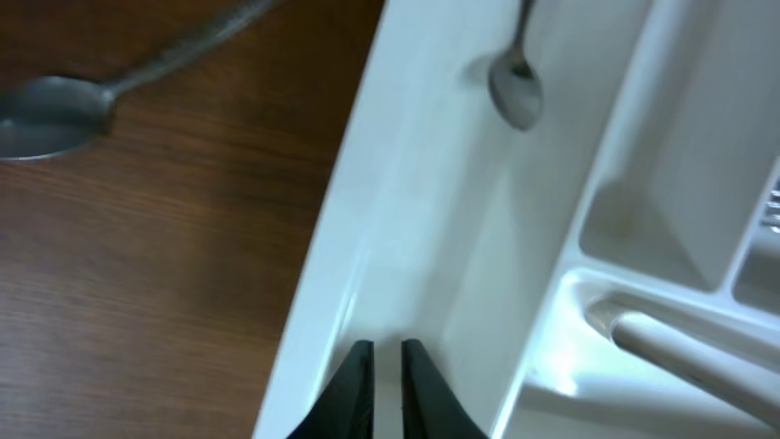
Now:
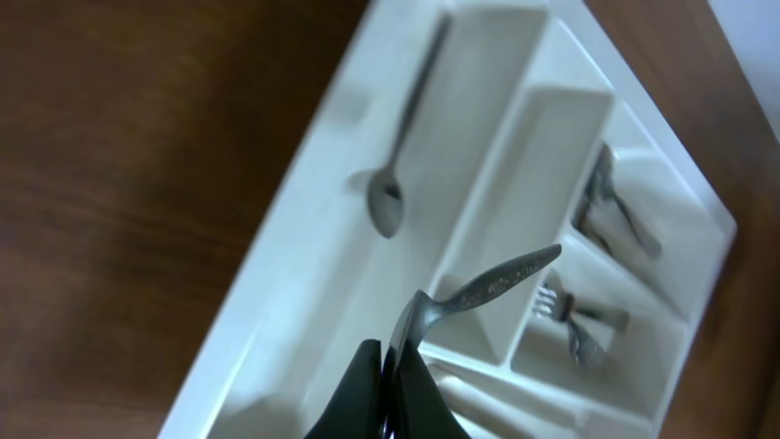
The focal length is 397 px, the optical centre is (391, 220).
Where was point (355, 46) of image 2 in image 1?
out of view
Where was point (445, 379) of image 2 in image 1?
[624, 317]
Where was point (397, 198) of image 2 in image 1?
[530, 80]
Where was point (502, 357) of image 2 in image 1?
[717, 284]
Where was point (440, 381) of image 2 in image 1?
[616, 319]
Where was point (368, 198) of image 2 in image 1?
[490, 86]
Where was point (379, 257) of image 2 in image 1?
[516, 162]
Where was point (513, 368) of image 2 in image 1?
[737, 297]
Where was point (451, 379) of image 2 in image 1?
[634, 317]
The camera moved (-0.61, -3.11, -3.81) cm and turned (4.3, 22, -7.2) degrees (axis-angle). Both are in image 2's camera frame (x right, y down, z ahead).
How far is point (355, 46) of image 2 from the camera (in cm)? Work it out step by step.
Same point in image 1: out of view, so can't triangulate
Estimated depth ≈ 16.2 cm
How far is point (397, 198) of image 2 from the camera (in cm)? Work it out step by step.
Same point in image 1: (530, 80)
Lens distortion: small
With the camera's turn undone = (530, 80) rotated by (-4.3, -22, 7.2) degrees = (384, 128)
Shift in y = 128 - 198 = -70 px
Pixels from centre = 128 - 220 = -92 px
Depth = (focal length * move down - pixels from centre * move ahead) / shift = (397 * (-3.11) - (-92) * (-3.81)) / (-70) = (-1234.67 - 350.52) / (-70) = -1585.19 / (-70) = 22.6 cm
